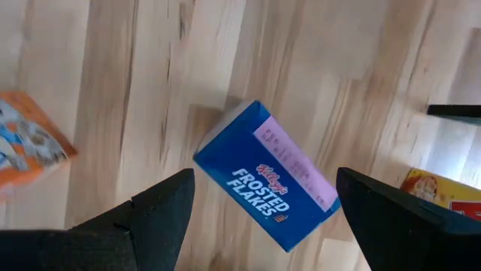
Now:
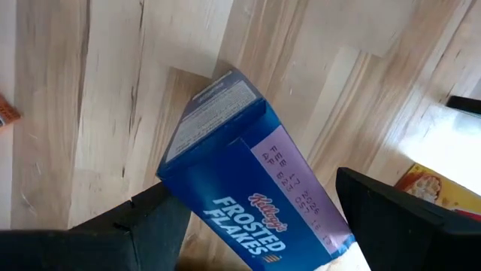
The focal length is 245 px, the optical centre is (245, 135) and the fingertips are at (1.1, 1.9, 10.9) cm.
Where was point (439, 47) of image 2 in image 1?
[407, 68]
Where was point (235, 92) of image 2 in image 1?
[242, 107]
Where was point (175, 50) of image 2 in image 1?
[194, 92]
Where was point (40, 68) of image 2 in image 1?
[94, 116]
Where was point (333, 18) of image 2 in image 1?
[314, 55]
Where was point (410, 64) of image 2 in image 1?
[386, 83]
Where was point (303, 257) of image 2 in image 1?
[303, 215]
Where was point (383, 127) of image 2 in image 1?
[375, 138]
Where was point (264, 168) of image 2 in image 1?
[263, 145]
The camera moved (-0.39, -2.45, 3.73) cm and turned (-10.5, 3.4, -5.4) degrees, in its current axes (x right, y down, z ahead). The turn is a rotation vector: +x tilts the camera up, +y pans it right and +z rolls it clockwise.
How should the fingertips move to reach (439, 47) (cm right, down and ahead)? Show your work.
Match in image 1: (407, 68)
Lens distortion: small
With the camera's turn undone = (407, 68) rotated by (10.5, -3.4, 5.4) degrees = (404, 36)
Shift in x = 404 − 439 = -35 px
Pixels from centre = 404 − 245 = 159 px
Depth = (focal length × move right − pixels from centre × move ahead) ÷ shift = (245 × (-0.39) − 159 × 3.73) ÷ (-35) = (-95.55 − 593.07) ÷ (-35) = -688.62 ÷ (-35) = 19.7 cm
Right of the camera ≈ 15.8 cm
Down from the camera ≈ -7.2 cm
Offset = (right, down, depth) − fingertips = (15.8, -7.2, 19.7) − (1.1, 1.9, 10.9) = (14.7, -9.1, 8.8) cm
Would the fingertips close on that exact spot? no
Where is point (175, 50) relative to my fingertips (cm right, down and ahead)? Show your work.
Match in image 1: (194, 92)
Lens distortion: small
With the camera's turn undone = (194, 92) rotated by (10.5, -3.4, 5.4) degrees = (182, 37)
Shift in y = 37 − 50 = -13 px
Pixels from centre = 37 − 135 = -98 px
Depth = (focal length × move down − pixels from centre × move ahead) ÷ shift = (245 × (-2.45) − (-98) × 3.73) ÷ (-13) = (-600.25 − (-365.54)) ÷ (-13) = -234.71 ÷ (-13) = 18.1 cm
Right of the camera = (x − centre x) × depth ÷ focal length = (175 − 245) × 18.1 ÷ 245 = -5.2 cm
Down from the camera = (y − centre y) × depth ÷ focal length = (50 − 135) × 18.1 ÷ 245 = -6.3 cm
Offset = (right, down, depth) − fingertips = (-5.2, -6.3, 18.1) − (1.1, 1.9, 10.9) = (-6.3, -8.2, 7.2) cm
Would the fingertips close on that exact spot? no
